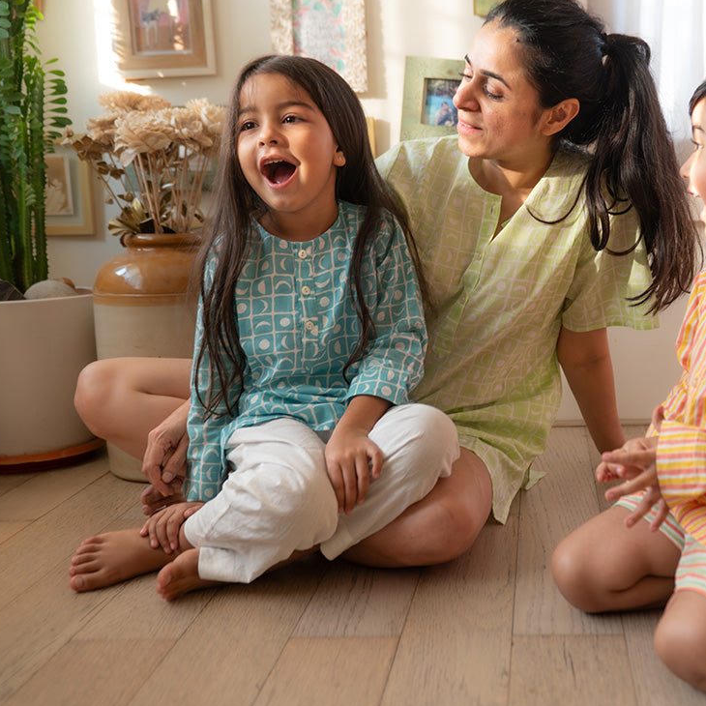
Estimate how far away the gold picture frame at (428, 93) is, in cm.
200.2
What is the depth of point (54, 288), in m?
1.850
